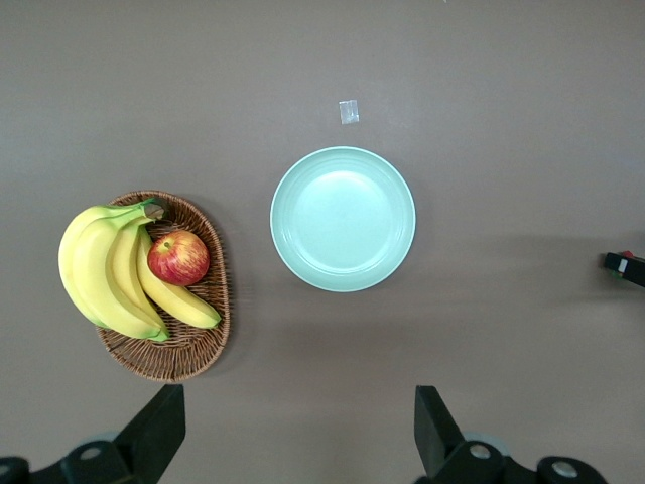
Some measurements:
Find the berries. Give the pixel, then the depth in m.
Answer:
The camera can't see the berries from here.
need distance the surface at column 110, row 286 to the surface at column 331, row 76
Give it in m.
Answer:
0.398 m
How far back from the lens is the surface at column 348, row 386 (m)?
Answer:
0.589 m
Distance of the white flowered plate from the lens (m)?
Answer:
I don't see the white flowered plate anywhere in the frame.
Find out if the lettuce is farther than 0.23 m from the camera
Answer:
The camera can't see the lettuce from here.
